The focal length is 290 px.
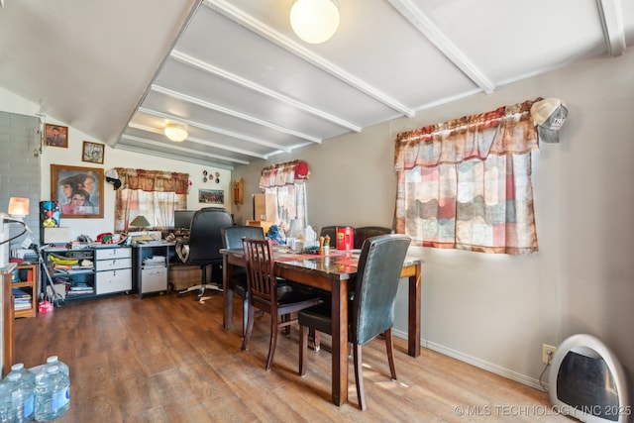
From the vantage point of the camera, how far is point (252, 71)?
7.02 feet

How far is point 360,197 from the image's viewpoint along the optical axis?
128 inches

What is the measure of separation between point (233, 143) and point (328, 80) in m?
2.33

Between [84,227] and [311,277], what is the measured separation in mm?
4221

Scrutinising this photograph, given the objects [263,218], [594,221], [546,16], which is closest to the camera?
[546,16]

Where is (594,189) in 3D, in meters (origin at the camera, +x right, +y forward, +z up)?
(1.71, 1.77, 0.13)

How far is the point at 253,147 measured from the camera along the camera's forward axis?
436 cm

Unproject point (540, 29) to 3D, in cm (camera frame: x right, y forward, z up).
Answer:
(122, 158, 100)

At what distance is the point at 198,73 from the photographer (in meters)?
2.22

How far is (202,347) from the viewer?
8.12ft

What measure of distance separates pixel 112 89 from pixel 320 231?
104 inches

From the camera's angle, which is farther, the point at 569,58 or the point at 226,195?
the point at 226,195

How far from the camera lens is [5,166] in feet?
11.4

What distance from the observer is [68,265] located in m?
3.72

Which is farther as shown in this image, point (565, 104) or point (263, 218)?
point (263, 218)

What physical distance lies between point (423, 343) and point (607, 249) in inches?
60.0

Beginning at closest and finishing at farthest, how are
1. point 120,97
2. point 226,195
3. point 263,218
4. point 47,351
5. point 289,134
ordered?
point 47,351 < point 120,97 < point 289,134 < point 263,218 < point 226,195

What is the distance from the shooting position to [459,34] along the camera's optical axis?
64.7 inches

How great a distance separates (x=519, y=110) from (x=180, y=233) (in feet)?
15.4

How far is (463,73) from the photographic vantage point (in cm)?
205

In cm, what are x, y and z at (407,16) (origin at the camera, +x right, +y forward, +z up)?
(47, 149, 101)

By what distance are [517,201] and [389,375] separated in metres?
1.54
